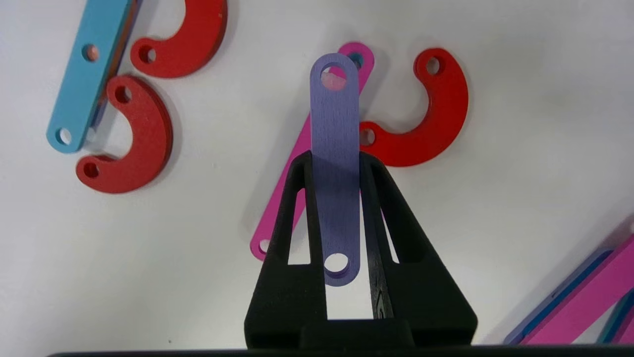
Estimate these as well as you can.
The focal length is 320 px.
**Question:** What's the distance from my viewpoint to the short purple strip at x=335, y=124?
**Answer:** 123 mm

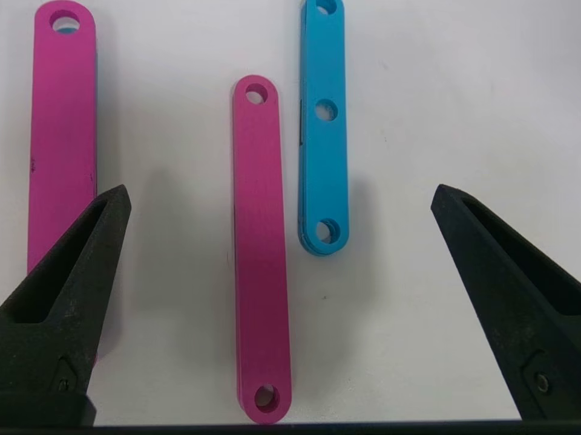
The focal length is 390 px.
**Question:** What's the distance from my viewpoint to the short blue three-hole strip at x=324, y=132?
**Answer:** 160 mm

